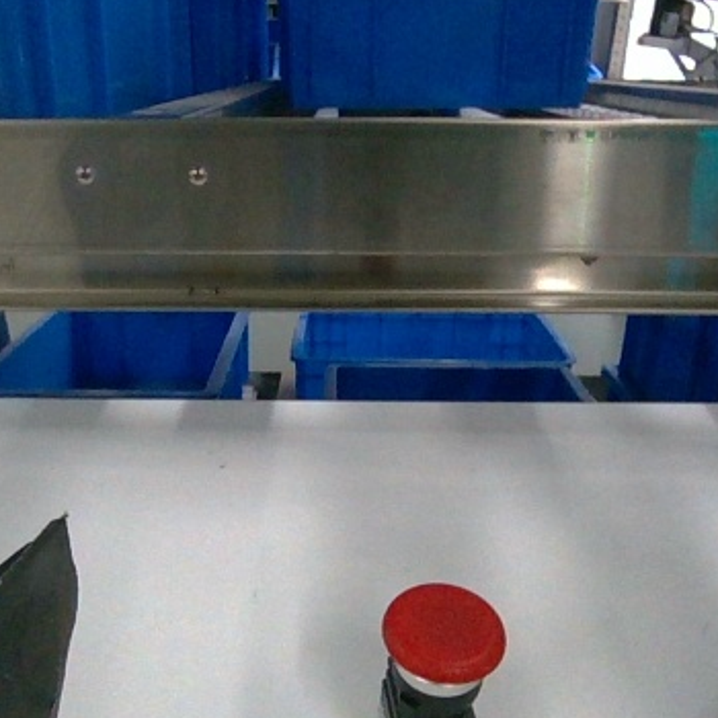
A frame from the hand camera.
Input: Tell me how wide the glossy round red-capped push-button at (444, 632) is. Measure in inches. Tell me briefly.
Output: It measures about 1.5 inches.
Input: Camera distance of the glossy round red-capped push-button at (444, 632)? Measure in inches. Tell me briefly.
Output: The camera is 10.0 inches from the glossy round red-capped push-button at (444, 632).
